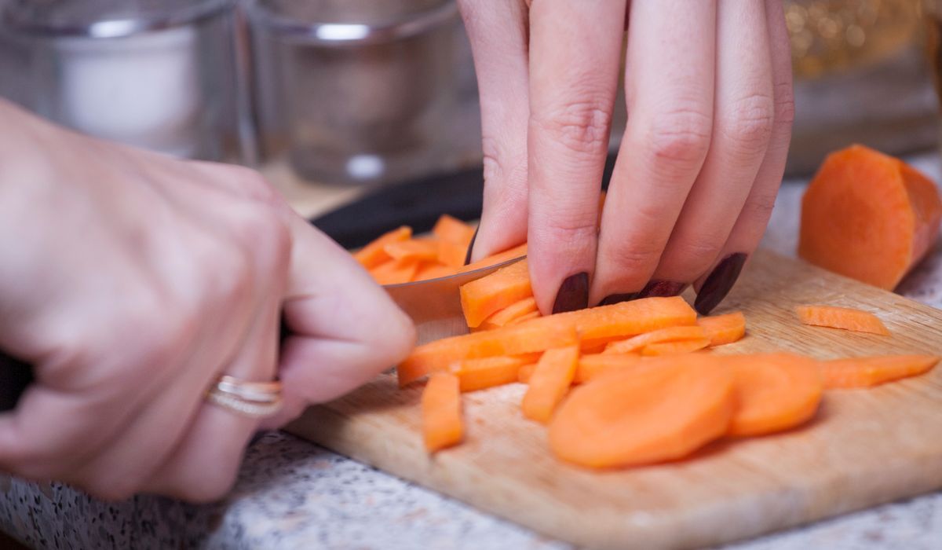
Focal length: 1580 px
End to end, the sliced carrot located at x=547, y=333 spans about 65 millimetres.
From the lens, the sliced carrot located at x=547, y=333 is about 345 millimetres away.
